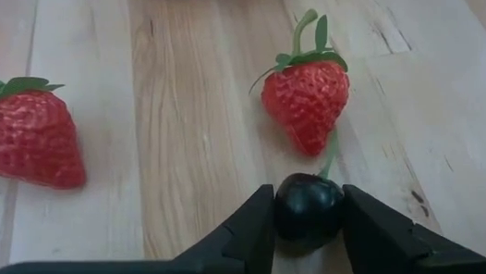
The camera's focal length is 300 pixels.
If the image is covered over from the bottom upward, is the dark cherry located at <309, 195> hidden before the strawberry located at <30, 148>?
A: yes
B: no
A: yes
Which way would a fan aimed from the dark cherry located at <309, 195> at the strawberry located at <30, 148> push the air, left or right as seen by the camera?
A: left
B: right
A: left
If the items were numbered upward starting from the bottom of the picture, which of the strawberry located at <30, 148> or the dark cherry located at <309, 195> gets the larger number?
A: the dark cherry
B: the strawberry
B: the strawberry
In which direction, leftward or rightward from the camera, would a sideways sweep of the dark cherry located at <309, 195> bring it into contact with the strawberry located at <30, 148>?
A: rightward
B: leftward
B: leftward
